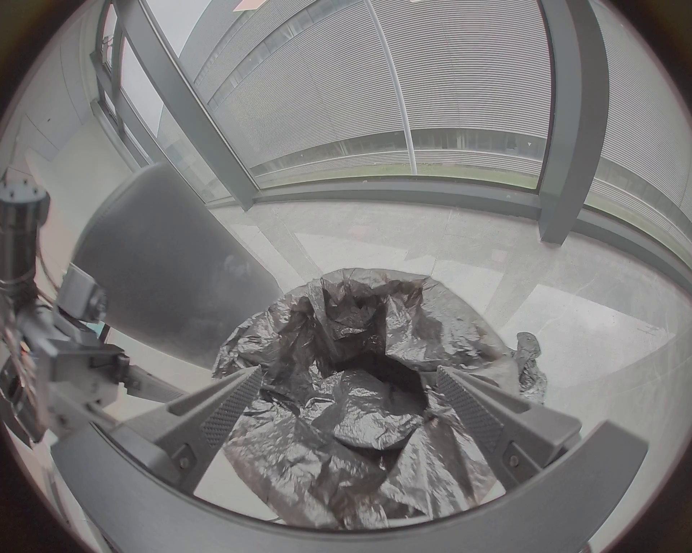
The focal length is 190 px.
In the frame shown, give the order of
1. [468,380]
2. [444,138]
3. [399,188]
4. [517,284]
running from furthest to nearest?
[399,188] → [444,138] → [517,284] → [468,380]

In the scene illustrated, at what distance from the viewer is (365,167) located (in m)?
0.662

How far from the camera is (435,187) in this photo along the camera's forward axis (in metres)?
0.525

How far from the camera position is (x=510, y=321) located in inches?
11.26

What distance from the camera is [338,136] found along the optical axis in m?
0.598

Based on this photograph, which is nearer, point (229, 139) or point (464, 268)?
point (464, 268)

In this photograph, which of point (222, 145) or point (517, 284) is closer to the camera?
point (517, 284)

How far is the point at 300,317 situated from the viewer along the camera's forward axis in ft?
0.587

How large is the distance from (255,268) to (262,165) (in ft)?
2.723

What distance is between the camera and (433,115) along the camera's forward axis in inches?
15.66

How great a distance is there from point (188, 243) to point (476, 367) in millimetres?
395

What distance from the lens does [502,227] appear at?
40.7 cm

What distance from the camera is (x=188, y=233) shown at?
25.2 cm

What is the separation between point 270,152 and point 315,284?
97.0cm

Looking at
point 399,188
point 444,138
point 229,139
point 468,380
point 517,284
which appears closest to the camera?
point 468,380

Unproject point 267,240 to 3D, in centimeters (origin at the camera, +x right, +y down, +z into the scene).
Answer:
(-33.5, -16.0, 76.6)

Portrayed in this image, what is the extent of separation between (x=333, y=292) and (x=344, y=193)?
0.636 m

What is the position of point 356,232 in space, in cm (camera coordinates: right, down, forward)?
(3.7, -14.2, 58.6)

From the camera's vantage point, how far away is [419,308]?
13.9 centimetres

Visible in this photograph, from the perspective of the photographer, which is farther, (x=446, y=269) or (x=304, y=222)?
(x=304, y=222)

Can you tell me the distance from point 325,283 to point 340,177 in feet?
2.400

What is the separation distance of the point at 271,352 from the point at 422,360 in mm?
135

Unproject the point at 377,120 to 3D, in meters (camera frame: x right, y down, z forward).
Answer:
(0.107, -0.508, 0.490)
